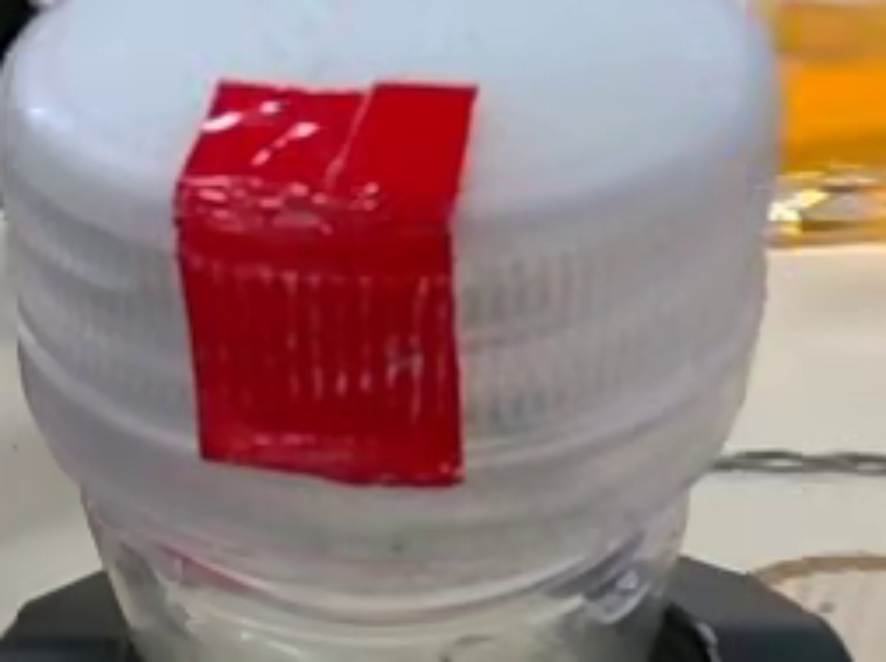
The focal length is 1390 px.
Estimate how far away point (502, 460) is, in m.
0.060
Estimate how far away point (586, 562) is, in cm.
6.7
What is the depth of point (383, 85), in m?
0.063
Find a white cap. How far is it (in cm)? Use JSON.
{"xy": [611, 239], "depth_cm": 5.7}
